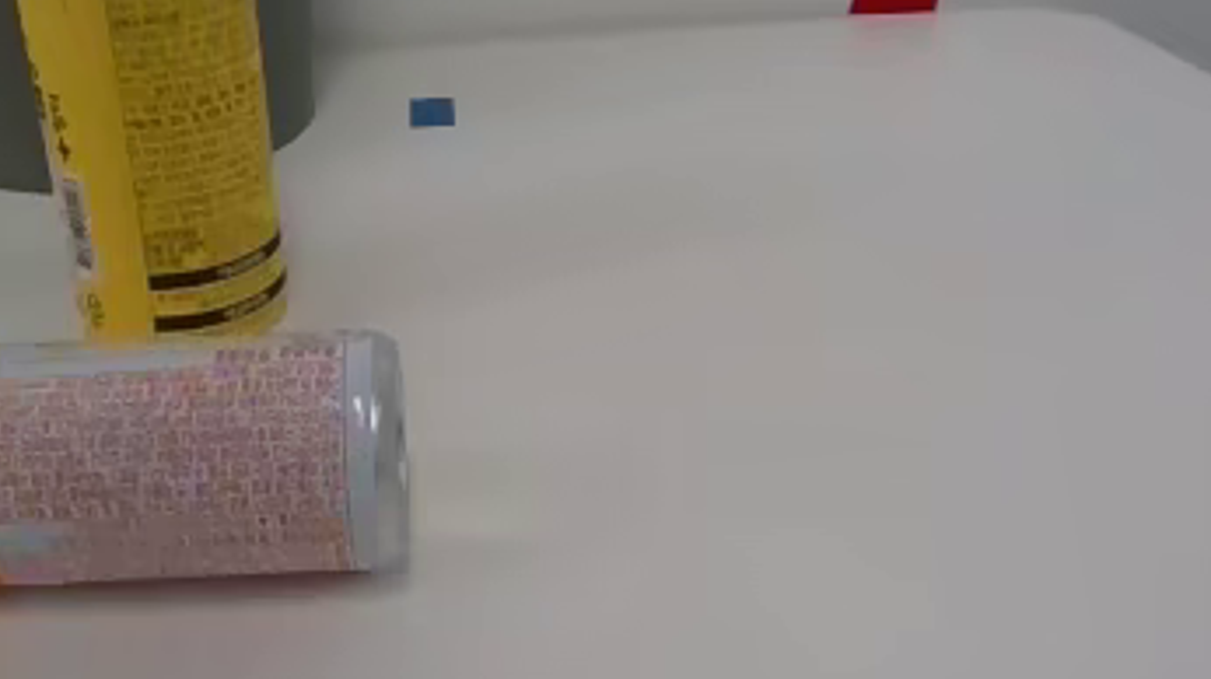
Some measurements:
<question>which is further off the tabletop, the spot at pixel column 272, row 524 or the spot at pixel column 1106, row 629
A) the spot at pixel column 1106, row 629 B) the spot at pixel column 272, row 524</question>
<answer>B)</answer>
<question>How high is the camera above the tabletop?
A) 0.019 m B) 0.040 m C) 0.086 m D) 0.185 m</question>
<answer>D)</answer>
